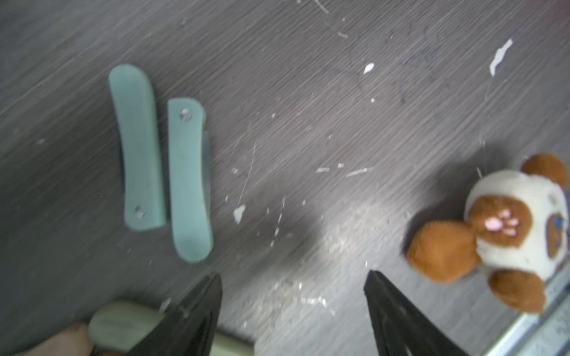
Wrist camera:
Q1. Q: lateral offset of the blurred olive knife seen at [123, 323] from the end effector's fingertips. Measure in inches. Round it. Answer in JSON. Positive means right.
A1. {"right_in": -4}

